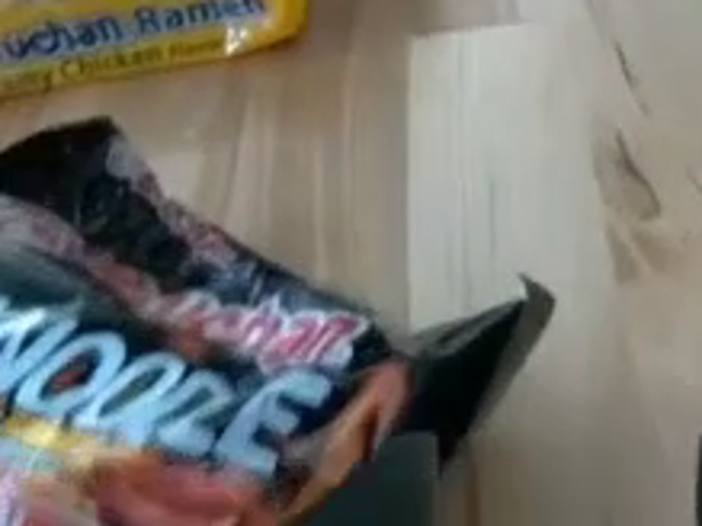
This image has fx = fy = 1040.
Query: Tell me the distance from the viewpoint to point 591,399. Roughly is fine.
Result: Around 0.19 m
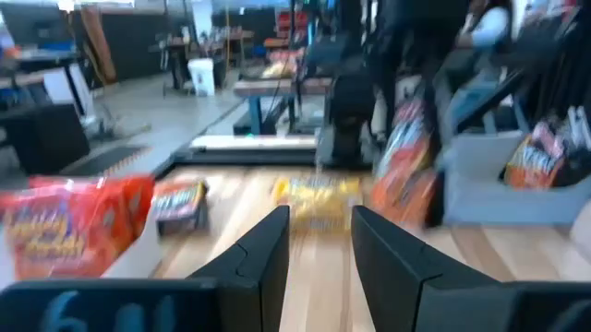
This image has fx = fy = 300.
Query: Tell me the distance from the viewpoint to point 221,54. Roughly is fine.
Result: Around 5.55 m
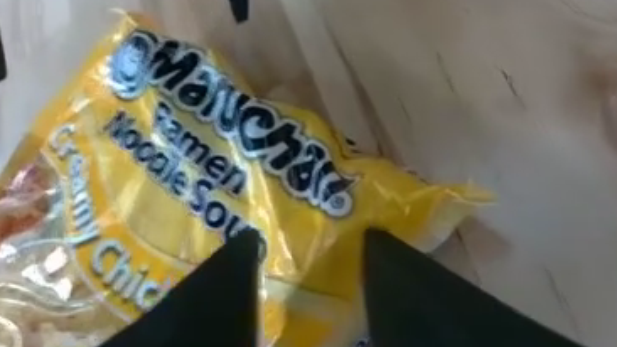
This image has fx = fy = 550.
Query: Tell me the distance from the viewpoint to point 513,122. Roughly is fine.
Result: Around 0.14 m
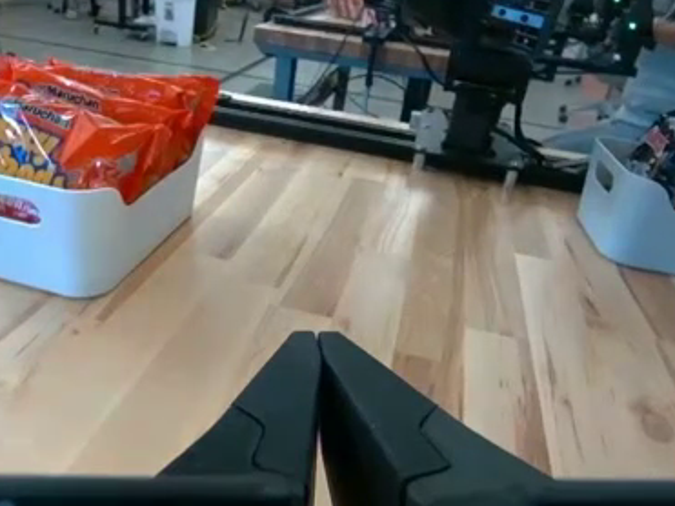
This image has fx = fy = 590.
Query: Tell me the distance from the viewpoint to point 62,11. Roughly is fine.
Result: Around 5.65 m
